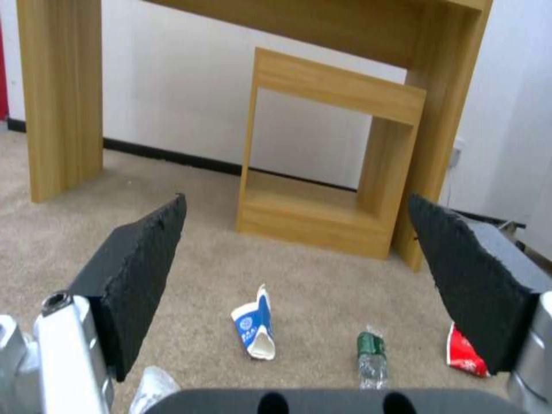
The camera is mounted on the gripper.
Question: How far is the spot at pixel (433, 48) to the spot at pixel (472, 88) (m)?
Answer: 0.689 m

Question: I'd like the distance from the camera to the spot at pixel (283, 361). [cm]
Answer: 55.8 cm

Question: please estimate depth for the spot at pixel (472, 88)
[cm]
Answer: 149.0 cm

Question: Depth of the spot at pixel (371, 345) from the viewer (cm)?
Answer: 56.9 cm

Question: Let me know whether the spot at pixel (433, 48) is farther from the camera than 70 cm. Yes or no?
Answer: yes

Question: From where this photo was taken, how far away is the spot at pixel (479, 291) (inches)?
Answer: 3.5 in

